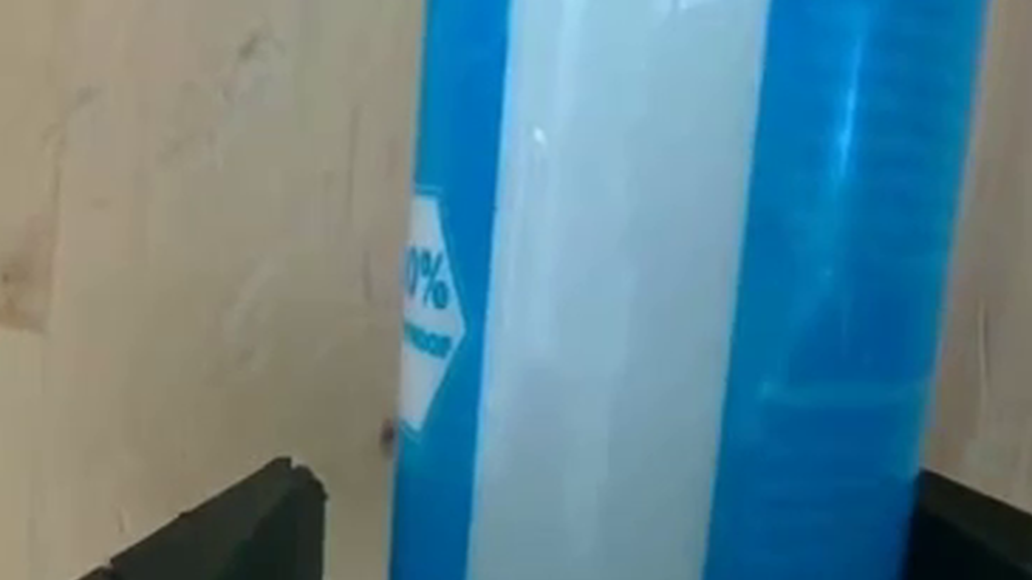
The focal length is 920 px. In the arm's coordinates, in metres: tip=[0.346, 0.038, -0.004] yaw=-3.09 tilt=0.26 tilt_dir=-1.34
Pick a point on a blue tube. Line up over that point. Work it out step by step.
Blue tube: at (696, 301)
Where the gripper would land: (564, 471)
Offset right in the picture ≈ 0.008 m
Offset up in the picture ≈ 0.024 m
Picture right, in the arm's axes = (cos(yaw), sin(yaw)) = (cos(-3.09), sin(-3.09)) = (-0.999, -0.052)
Picture up, in the arm's axes = (-sin(yaw), cos(yaw)) = (0.052, -0.999)
Move = offset right · picture right + offset up · picture up = 0.008 · (-0.999, -0.052) + 0.024 · (0.052, -0.999) = (-0.007, -0.024) m
Goal = tip + move = (0.346, 0.038) + (-0.007, -0.024) = (0.339, 0.014) m
Length of the move = √((-0.007)² + (-0.024)²) = 0.025 m
Lined up before the move (within 0.02 m)? 0.025 ≥ 0.02, so no
